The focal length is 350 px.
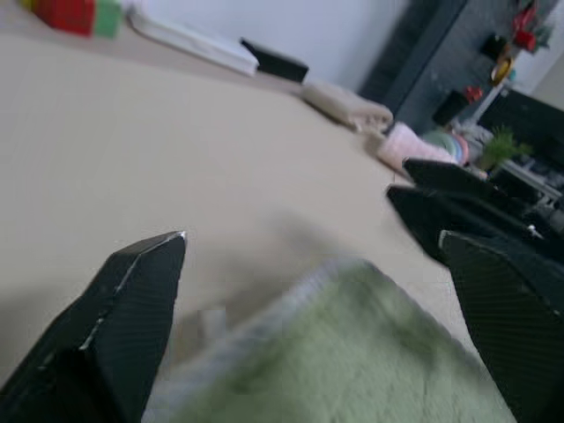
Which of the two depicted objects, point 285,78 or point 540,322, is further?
point 285,78

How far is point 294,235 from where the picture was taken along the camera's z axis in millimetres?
235

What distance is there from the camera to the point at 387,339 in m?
0.145

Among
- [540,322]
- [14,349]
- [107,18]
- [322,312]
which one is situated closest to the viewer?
[540,322]

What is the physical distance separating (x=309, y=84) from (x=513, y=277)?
0.609m

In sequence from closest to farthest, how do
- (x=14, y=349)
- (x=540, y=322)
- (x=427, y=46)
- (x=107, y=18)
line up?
(x=540, y=322) → (x=14, y=349) → (x=107, y=18) → (x=427, y=46)

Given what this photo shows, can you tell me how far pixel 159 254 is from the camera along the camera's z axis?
3.21 inches

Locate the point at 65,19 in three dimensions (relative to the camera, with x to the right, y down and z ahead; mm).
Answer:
(-230, -206, 362)

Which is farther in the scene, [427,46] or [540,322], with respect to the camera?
[427,46]

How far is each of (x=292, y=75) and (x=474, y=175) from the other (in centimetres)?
60.6

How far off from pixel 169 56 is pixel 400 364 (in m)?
0.491

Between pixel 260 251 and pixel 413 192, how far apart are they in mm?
96

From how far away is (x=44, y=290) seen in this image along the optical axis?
0.405ft

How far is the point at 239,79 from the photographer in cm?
55.7

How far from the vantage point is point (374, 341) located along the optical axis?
14.2 cm

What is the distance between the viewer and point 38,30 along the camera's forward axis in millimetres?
340

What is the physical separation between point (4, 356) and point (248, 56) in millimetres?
583

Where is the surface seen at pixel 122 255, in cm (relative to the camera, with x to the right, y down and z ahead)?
(-3.4, 0.9, 7.5)

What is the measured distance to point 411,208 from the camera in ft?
0.442

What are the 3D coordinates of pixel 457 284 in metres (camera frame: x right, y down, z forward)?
(0.047, 0.019, 0.092)

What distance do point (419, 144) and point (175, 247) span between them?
520 millimetres

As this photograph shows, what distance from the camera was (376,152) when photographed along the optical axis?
1.758 ft

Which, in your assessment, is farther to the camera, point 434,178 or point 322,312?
point 434,178
